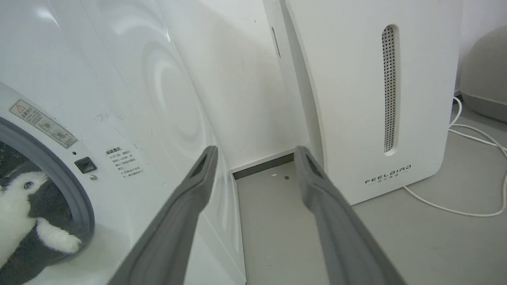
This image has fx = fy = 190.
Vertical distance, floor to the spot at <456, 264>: 0.00 m.
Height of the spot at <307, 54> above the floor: 0.51 m.
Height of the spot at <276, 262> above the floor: 0.00 m.
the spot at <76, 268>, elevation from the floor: 0.29 m.
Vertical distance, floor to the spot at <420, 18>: 0.50 m.
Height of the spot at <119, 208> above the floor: 0.40 m.
